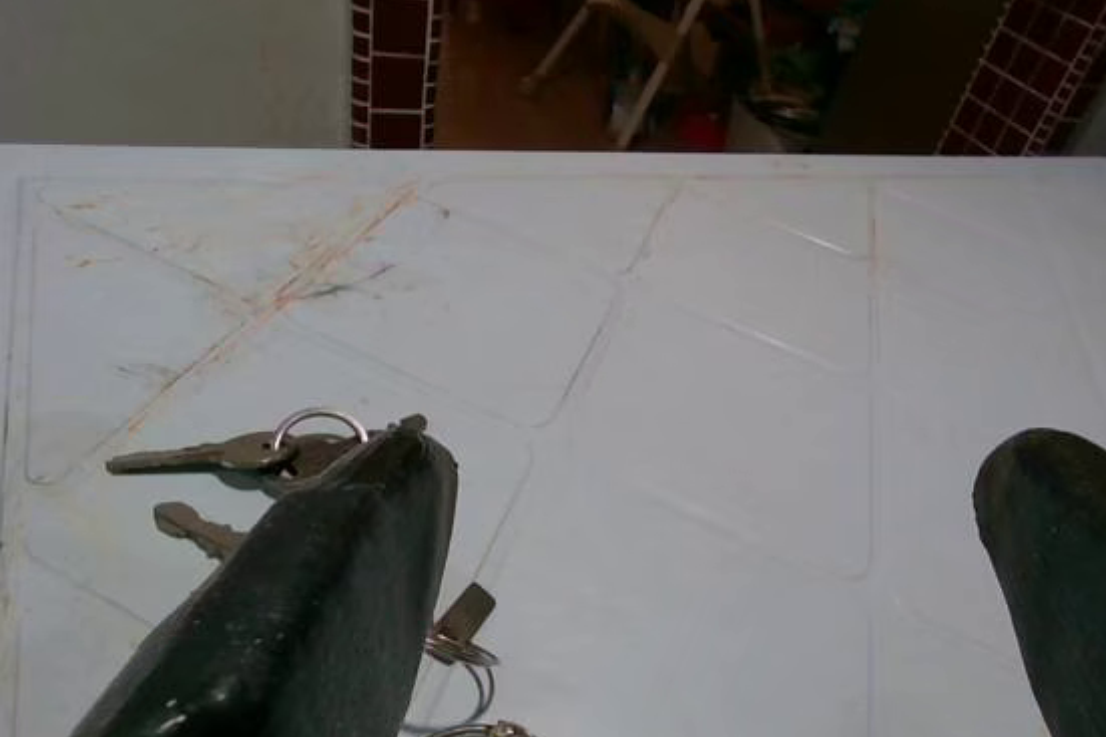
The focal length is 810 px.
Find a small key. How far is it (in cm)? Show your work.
Location: (247, 452)
Opposite edges: (125, 454), (293, 451)
Size in pixels = √((293 - 125)² + (454 - 451)²) = 168 px
Real size ≈ 4.3 cm
Distance from the camera = focal length · real size / size in pixels = 810 · 4.3 / 168 = 20.7 cm
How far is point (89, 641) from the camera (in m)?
0.177
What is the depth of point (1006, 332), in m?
0.397
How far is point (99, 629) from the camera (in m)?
0.179
